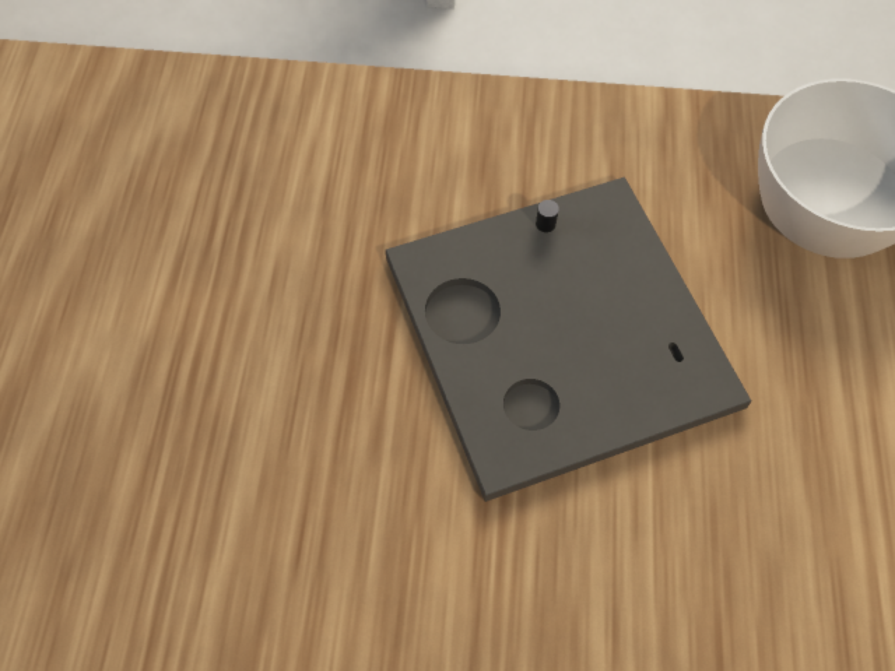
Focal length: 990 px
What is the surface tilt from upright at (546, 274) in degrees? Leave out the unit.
90

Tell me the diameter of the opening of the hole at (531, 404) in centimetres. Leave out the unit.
3

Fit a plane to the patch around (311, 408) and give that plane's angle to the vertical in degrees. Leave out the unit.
90

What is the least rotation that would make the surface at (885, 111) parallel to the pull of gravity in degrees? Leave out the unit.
11

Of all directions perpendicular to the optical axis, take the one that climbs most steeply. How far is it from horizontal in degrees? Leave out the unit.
28

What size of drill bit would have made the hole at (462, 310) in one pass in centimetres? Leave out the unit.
4

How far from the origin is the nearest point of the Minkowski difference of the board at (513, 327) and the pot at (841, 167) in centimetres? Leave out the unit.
6

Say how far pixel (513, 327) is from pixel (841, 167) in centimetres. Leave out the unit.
22

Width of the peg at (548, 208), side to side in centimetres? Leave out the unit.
1

